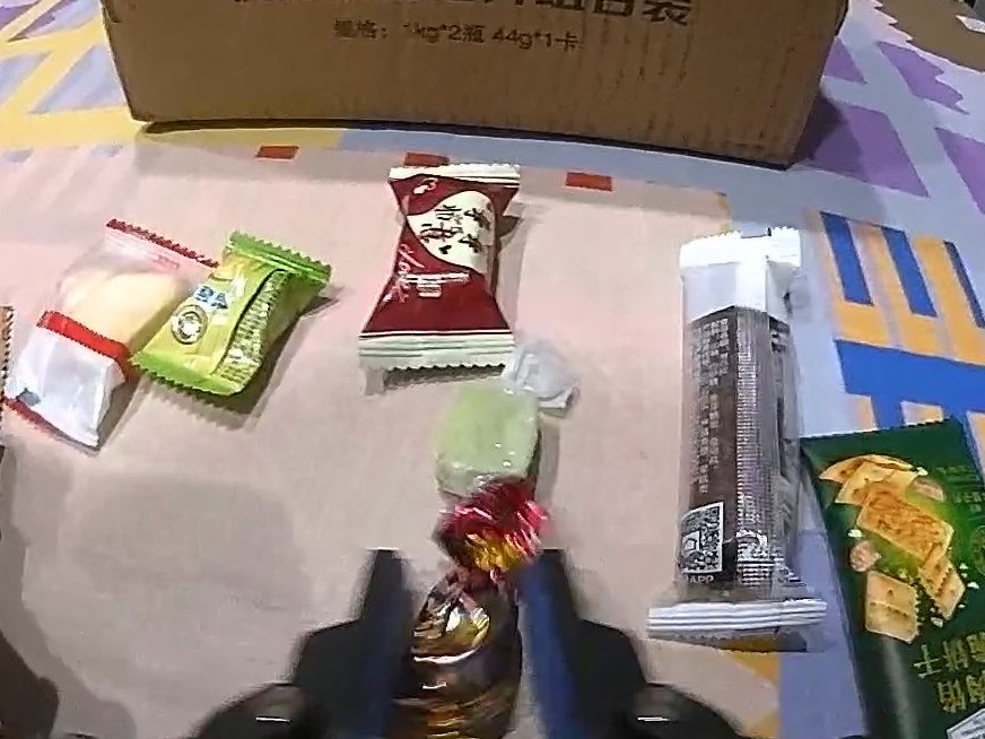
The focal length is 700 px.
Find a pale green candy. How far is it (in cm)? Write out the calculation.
Position in the image: (489, 425)
Endpoints: (439, 433), (535, 444)
Apparent size = sqrt((535 - 439)**2 + (444 - 433)**2) = 97 px
Actual size ~ 2.0 cm
Distance = focal length * actual size / apparent size = 700 * 2.0 / 97 = 14.4 cm
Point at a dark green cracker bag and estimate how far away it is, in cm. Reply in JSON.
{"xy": [953, 680], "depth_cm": 10.1}
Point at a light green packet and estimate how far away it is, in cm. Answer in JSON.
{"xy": [226, 328], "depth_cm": 15.4}
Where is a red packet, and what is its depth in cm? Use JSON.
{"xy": [433, 313], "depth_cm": 15.4}
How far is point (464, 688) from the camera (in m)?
0.103
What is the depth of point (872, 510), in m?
0.126
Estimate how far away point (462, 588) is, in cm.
11.3
